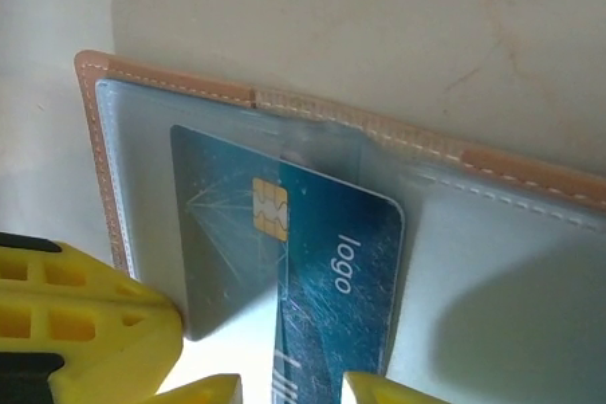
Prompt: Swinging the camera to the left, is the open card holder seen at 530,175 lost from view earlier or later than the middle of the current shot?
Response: Earlier

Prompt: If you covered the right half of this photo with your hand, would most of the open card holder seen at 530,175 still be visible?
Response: No

